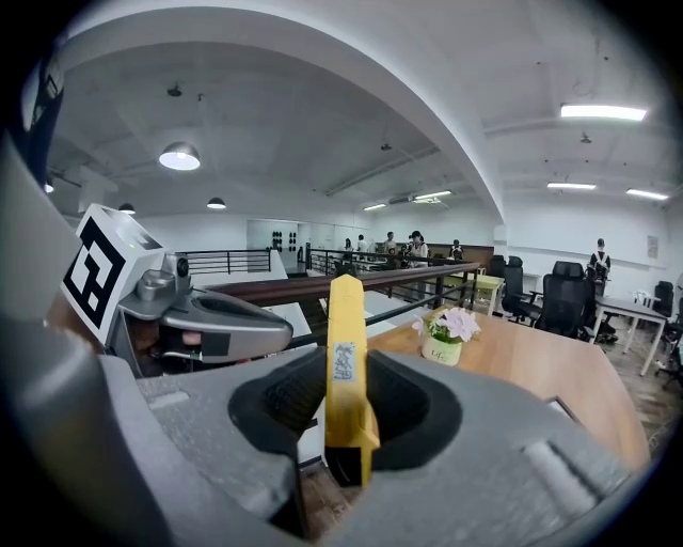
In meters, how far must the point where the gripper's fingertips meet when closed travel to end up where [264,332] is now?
0.058

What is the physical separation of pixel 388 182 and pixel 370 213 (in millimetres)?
2077

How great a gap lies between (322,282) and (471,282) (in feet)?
7.803

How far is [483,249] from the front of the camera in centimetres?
419.5

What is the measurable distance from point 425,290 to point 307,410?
10.317 ft

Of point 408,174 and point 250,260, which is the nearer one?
point 408,174

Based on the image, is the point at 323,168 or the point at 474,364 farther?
the point at 323,168

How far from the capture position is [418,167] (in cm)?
377.1

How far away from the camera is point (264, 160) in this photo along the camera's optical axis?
145.73 inches

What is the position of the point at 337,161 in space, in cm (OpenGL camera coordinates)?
(-19.7, 297.0, -396.1)

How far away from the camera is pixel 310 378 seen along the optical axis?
8.7 cm

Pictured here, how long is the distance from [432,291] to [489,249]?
11.022ft

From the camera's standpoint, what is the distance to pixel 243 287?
0.450 m

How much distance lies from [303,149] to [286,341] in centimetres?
449.5

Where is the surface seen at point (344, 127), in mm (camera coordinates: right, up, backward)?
(-15, 2815, -2590)

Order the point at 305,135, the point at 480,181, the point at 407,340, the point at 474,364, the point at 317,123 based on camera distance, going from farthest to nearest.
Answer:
the point at 305,135 > the point at 317,123 > the point at 480,181 > the point at 407,340 > the point at 474,364

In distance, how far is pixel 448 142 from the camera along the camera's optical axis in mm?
1164

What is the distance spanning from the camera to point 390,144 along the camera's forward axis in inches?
95.16

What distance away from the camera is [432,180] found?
430.7cm

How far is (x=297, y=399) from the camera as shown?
7.4 cm

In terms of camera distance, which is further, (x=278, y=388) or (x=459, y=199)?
(x=459, y=199)

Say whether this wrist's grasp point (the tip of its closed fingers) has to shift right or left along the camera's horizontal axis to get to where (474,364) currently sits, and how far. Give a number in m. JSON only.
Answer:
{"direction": "right", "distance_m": 0.446}

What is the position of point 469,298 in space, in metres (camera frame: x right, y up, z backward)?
(1.849, -0.433, -2.037)

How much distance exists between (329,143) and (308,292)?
155.73 inches

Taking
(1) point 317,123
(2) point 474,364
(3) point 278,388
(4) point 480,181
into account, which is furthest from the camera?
(1) point 317,123

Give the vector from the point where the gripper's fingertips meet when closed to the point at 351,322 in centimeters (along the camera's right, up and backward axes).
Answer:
(1.2, 1.3, -1.4)

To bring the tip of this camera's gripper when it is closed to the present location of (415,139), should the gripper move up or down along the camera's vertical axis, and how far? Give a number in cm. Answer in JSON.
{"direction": "up", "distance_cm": 279.7}
